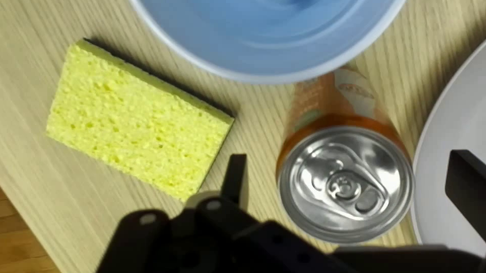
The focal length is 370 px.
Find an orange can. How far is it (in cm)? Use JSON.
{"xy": [346, 180], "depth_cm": 14.4}
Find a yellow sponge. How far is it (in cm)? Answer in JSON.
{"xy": [124, 117], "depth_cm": 24.1}
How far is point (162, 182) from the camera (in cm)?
25.4
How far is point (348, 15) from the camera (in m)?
0.142
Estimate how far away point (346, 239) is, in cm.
15.3
